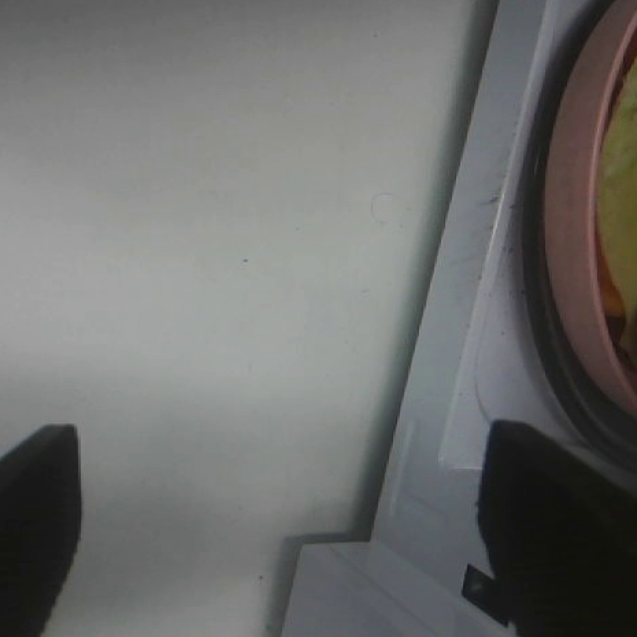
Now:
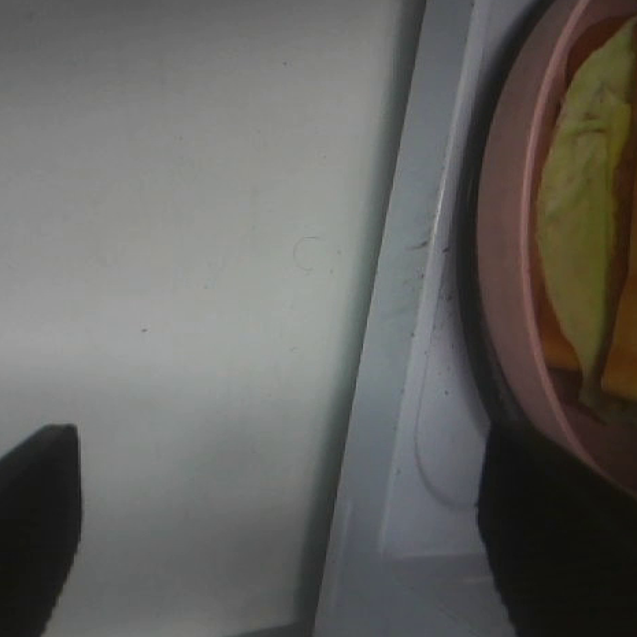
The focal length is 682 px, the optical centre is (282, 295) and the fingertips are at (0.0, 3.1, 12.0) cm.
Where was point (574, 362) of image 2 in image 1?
[620, 308]
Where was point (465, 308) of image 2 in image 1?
[525, 260]
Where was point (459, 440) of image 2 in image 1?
[510, 375]
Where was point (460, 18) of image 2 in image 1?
[535, 4]
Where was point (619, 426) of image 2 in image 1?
out of view
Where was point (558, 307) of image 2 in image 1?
[609, 259]
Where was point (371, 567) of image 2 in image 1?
[431, 477]
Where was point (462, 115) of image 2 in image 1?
[534, 88]
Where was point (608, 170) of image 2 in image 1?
out of view
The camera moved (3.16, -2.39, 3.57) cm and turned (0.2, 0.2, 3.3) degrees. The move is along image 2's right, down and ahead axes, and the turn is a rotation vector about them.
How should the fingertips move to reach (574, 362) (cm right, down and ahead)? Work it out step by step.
Same point in image 1: (620, 308)
Lens distortion: small
With the camera's turn undone = (620, 308) rotated by (-0.2, -0.2, -3.3) degrees = (617, 291)
Shift in y = 291 - 362 = -71 px
Pixels from centre = 291 - 295 = -4 px
Depth = (focal length * move down - pixels from centre * move ahead) / shift = (682 * (-2.39) - (-4) * 3.57) / (-71) = (-1629.98 - (-14.28)) / (-71) = -1615.7 / (-71) = 22.8 cm
Right of the camera = (x - centre x) * depth / focal length = (574 - 282) * 22.8 / 682 = 9.8 cm
Down from the camera = (y - centre y) * depth / focal length = (362 - 295) * 22.8 / 682 = 2.2 cm
From the fingertips = (right, down, depth) - fingertips = (9.8, 2.2, 22.8) - (0.0, 3.1, 12.0) = (9.8, -0.9, 10.8) cm
Is that point where the fingertips would close? no
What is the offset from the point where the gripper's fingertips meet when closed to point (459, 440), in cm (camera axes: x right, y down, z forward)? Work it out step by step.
Same point in image 1: (510, 375)
Lens distortion: small
With the camera's turn undone = (510, 375) rotated by (-0.2, -0.2, -3.3) degrees = (512, 364)
Shift in y = 364 - 440 = -76 px
Pixels from centre = 364 - 295 = 69 px
Depth = (focal length * move down - pixels from centre * move ahead) / shift = (682 * (-2.39) - 69 * 3.57) / (-76) = (-1629.98 - 246.33) / (-76) = -1876.31 / (-76) = 24.7 cm
Right of the camera = (x - centre x) * depth / focal length = (459 - 282) * 24.7 / 682 = 6.4 cm
Down from the camera = (y - centre y) * depth / focal length = (440 - 295) * 24.7 / 682 = 5.3 cm
From the fingertips = (right, down, depth) - fingertips = (6.4, 5.3, 24.7) - (0.0, 3.1, 12.0) = (6.4, 2.2, 12.7) cm
Is that point where the fingertips would close? no
